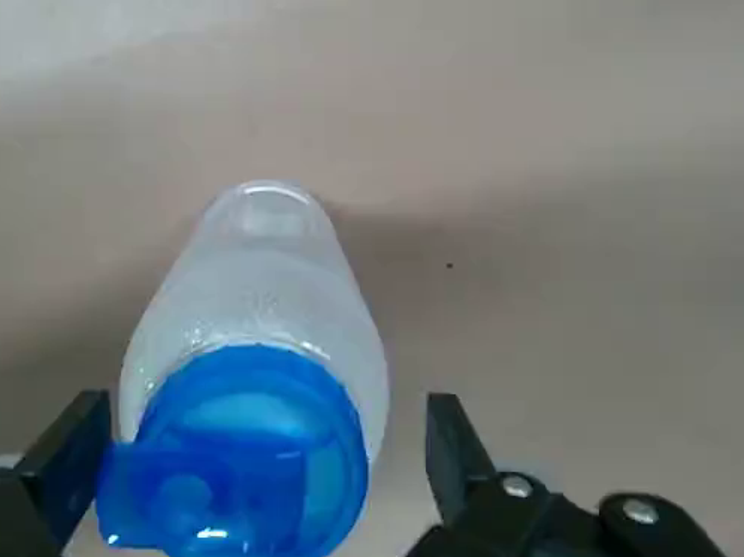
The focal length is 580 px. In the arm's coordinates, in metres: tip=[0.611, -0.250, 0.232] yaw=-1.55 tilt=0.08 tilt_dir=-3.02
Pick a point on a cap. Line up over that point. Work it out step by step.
Cap: pixel (242, 463)
Spot straight below the gripper: (272, 405)
Offset right in the picture ≈ -0.005 m
Offset up in the picture ≈ 0.002 m
Picture right, in the arm's axes = (cos(yaw), sin(yaw)) = (cos(-1.55), sin(-1.55)) = (0.021, -1.000)
Picture up, in the arm's axes = (-sin(yaw), cos(yaw)) = (1.000, 0.021)
Move = offset right × picture right + offset up × picture up = -0.005 × (0.021, -1.000) + 0.002 × (1.000, 0.021) = (0.002, 0.005) m
Goal = tip + move = (0.611, -0.250) + (0.002, 0.005) = (0.613, -0.245) m
Length of the move = √(0.002² + 0.005²) = 0.005 m
Lined up before the move (within 0.02 m)? 0.005 < 0.02, so yes
